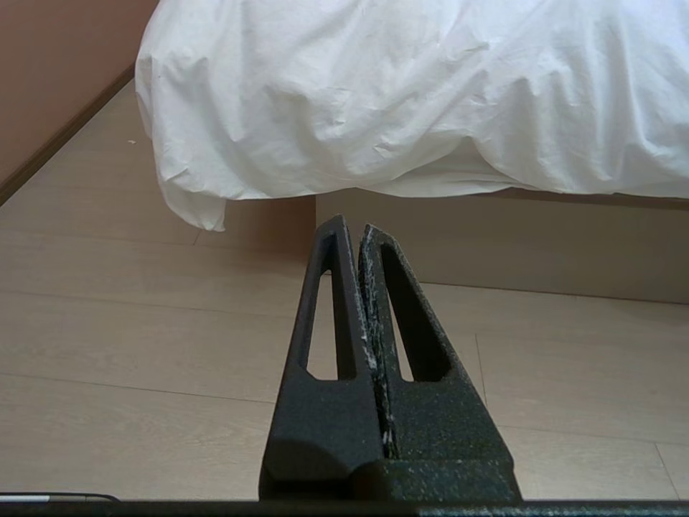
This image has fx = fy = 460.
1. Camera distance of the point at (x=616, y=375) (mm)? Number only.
899
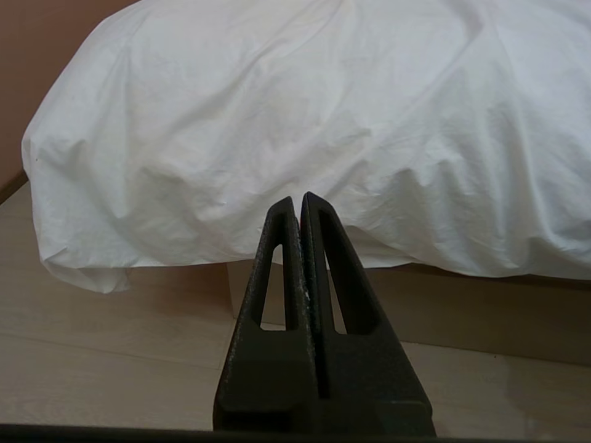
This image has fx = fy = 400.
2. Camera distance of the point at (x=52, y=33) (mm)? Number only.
1422
